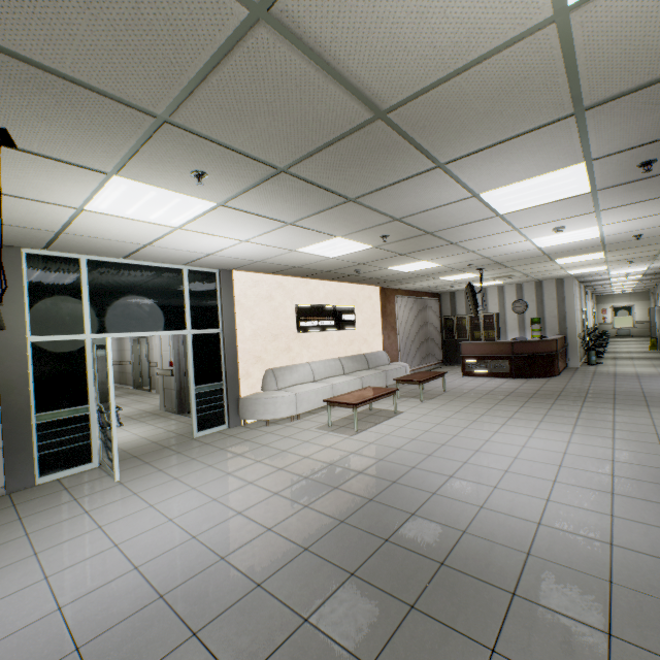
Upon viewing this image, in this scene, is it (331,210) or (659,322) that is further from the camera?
(659,322)

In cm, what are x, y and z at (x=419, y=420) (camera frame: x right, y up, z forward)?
(176, -178, 652)

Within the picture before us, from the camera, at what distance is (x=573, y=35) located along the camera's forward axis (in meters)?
1.68

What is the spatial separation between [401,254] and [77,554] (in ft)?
20.5

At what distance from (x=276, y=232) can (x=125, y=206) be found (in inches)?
71.8

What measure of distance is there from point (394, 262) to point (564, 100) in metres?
5.09

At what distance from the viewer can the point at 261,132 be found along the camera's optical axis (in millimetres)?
2318

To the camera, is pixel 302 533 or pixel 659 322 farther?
pixel 659 322

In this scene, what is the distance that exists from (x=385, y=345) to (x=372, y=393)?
4.86 meters

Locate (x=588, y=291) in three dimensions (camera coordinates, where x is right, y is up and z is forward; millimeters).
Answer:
(14910, 2232, 19047)

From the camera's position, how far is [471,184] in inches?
134

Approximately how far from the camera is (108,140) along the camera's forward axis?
230 cm

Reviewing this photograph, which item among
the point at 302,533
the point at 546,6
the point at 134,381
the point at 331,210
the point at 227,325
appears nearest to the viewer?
the point at 546,6

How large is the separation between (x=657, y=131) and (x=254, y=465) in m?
5.55

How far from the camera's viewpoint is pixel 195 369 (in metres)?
6.40

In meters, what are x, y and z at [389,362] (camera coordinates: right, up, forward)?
(1.99, -1.09, 11.10)

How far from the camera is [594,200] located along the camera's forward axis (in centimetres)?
417

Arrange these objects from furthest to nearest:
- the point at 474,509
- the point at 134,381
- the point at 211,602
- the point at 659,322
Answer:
the point at 659,322 > the point at 134,381 > the point at 474,509 > the point at 211,602

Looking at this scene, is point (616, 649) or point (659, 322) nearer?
point (616, 649)

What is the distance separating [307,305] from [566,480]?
20.7 ft

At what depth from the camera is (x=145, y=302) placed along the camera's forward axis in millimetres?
5789

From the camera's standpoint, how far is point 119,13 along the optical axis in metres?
1.42

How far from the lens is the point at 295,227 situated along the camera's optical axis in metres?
4.44
